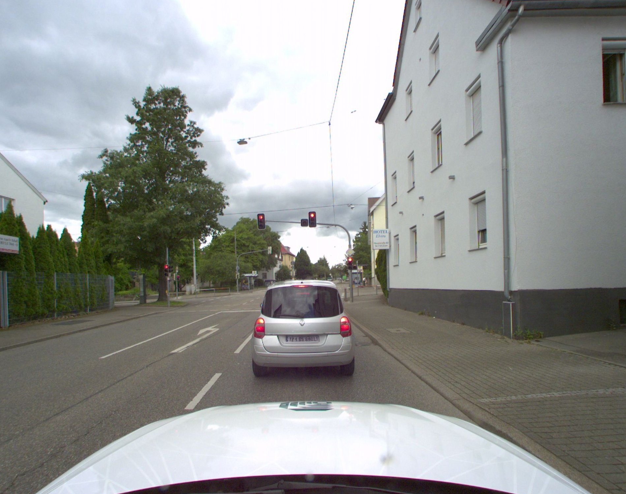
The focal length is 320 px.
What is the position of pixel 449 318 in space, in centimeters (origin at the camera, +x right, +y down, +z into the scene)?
(426, 225, 1005)

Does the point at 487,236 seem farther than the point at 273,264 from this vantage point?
No

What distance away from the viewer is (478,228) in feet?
29.5

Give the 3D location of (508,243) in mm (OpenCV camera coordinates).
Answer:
(4338, -55, 7369)

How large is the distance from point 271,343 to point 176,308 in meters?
18.7

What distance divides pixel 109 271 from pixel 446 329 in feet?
70.9

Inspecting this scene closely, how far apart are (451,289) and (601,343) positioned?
13.5 ft

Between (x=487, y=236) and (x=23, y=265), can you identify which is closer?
(x=487, y=236)

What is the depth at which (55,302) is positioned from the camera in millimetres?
14066

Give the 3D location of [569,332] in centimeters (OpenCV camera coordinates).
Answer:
(554, 184, 701)

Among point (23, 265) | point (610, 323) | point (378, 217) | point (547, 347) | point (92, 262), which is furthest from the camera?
point (378, 217)

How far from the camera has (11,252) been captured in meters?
11.5

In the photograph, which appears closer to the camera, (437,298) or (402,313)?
(437,298)

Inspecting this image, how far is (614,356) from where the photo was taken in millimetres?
5219

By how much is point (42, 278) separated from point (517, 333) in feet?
57.5

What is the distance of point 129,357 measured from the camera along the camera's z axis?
21.4 feet

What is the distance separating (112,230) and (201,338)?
18018 mm

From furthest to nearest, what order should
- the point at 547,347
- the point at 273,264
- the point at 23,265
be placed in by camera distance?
the point at 273,264, the point at 23,265, the point at 547,347

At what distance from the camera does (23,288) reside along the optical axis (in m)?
12.3

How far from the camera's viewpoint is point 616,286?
7225 millimetres

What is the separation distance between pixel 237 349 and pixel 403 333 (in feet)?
14.1

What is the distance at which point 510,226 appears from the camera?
7.37 metres

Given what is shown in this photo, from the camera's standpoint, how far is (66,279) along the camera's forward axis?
48.6 ft
